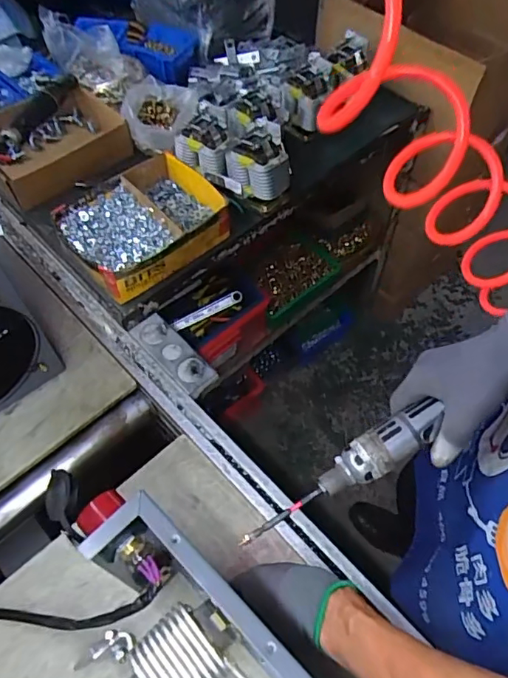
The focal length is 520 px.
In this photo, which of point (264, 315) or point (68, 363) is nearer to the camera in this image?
point (68, 363)

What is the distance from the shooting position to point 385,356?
164.1 centimetres

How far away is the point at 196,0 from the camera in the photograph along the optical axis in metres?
1.02

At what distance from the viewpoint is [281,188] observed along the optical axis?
89.9cm

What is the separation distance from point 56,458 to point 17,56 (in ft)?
2.81

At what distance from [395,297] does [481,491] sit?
3.755ft

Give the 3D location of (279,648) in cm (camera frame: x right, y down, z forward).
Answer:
(1.7, 21.0, 35.4)

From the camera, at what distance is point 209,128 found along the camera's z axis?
888mm

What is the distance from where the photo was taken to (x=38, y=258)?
0.88 meters

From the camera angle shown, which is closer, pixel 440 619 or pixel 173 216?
pixel 440 619

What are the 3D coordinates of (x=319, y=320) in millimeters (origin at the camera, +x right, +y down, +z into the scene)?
(197, -57, 1575)

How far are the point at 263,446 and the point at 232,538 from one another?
81.5 cm

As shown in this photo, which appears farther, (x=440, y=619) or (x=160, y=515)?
(x=440, y=619)

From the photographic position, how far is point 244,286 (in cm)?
119.8

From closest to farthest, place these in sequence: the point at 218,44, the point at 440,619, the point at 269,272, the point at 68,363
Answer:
the point at 440,619, the point at 68,363, the point at 218,44, the point at 269,272

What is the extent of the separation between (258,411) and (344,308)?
413 millimetres

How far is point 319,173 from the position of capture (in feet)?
3.14

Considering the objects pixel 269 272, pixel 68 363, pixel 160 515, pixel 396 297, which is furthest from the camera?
pixel 396 297

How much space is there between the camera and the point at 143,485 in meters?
0.67

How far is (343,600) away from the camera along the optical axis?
480mm

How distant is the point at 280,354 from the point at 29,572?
3.454ft

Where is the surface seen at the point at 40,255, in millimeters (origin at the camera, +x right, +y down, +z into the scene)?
(-361, -142, 883)

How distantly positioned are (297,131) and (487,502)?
0.78 meters
